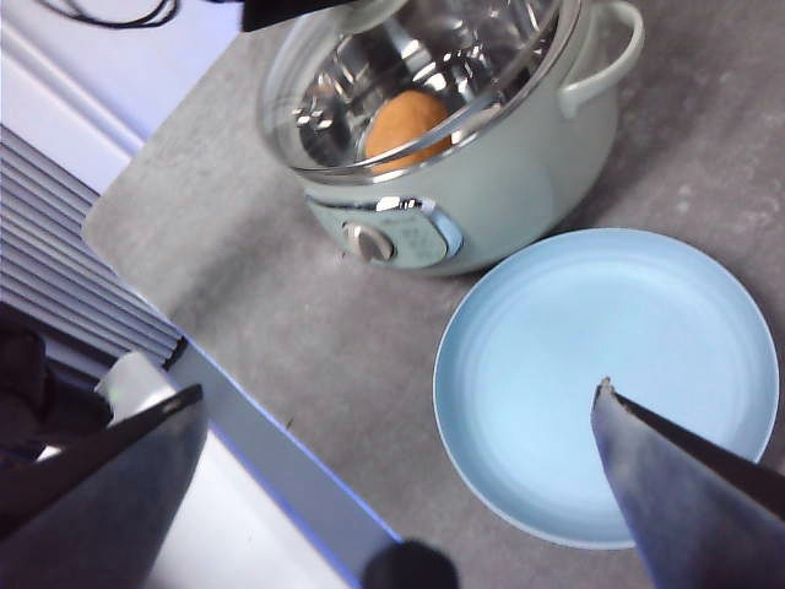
Image-frame vertical shift to point the gripper at the lid at (374,82):
up
gripper advance to level with the lid at (374,82) (cm):
39.7
end effector to the plate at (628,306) axial (cm):
22.1
L/R of the lid at (374,82) w.r.t. gripper:
left
